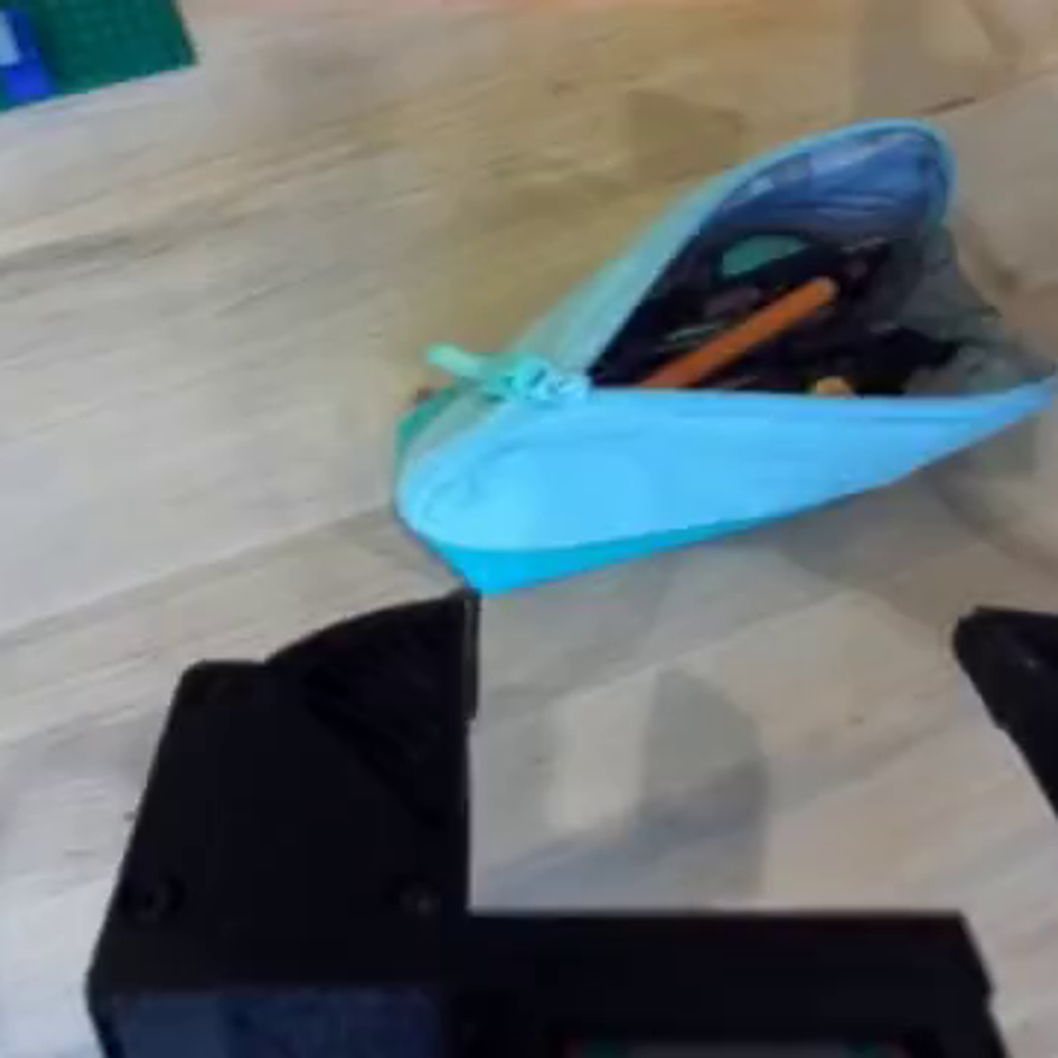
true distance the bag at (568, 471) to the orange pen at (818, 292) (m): 0.12
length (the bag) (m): 0.23
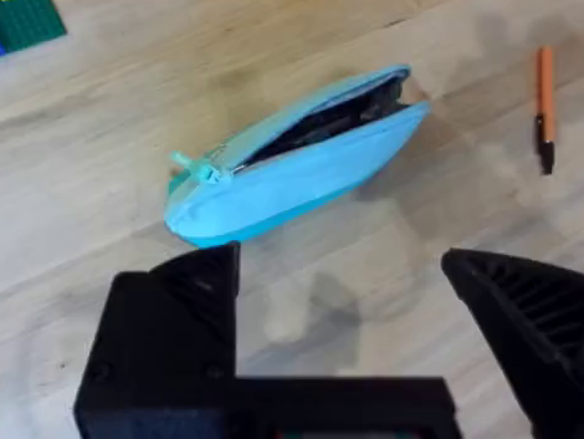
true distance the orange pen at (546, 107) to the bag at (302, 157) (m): 0.32
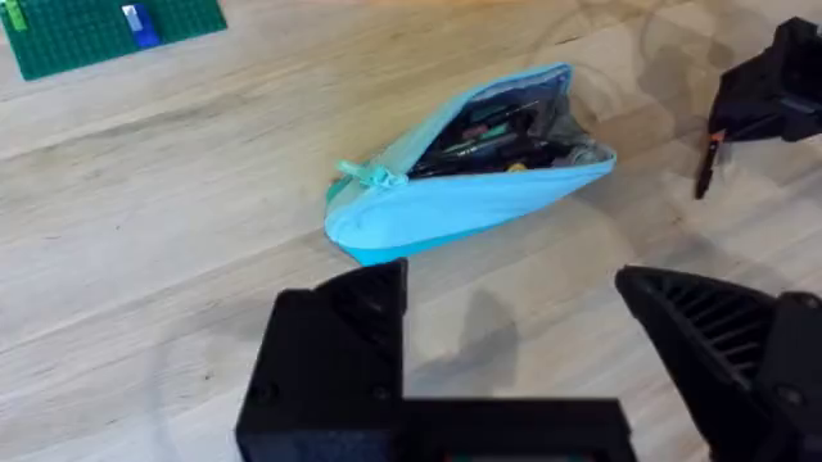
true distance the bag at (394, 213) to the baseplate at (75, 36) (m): 0.30
